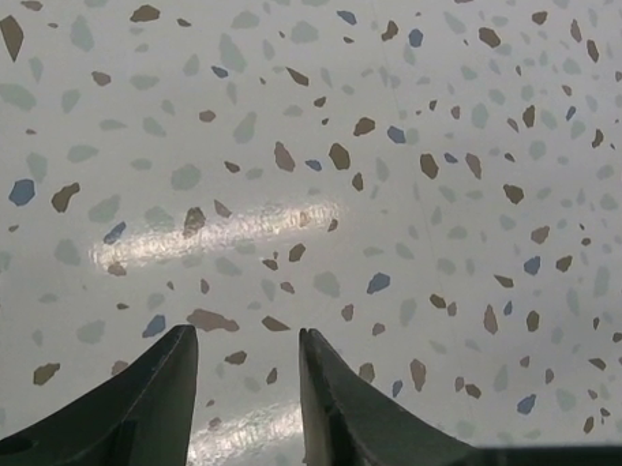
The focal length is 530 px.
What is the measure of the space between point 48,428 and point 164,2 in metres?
0.315

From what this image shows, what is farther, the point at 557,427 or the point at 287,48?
the point at 557,427

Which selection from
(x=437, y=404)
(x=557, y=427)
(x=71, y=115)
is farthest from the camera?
(x=557, y=427)

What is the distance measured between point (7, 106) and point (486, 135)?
1.081 ft

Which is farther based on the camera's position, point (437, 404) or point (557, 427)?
point (557, 427)

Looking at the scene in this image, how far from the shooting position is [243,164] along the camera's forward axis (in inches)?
13.17

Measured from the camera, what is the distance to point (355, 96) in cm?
37.6

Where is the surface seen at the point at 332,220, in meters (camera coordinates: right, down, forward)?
(0.013, -0.008, 0.352)

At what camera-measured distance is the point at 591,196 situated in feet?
1.477

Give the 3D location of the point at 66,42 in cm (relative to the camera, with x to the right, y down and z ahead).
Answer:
(-14.3, -11.1, 30.4)

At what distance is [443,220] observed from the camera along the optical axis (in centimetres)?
38.8

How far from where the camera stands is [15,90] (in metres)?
0.288

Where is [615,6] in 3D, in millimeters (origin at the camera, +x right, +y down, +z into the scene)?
(276, -206, 504)

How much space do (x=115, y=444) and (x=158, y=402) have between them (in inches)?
0.85

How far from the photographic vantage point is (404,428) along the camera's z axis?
8.0cm

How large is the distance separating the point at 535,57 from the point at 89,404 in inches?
18.16

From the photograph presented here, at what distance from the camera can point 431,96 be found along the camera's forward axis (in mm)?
403

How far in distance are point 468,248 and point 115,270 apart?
24.5 cm

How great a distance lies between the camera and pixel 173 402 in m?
0.107

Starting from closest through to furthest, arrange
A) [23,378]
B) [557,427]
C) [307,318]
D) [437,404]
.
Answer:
[23,378] → [307,318] → [437,404] → [557,427]

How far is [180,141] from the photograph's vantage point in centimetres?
32.1

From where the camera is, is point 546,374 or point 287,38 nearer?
point 287,38

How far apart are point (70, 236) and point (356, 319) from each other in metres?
0.182
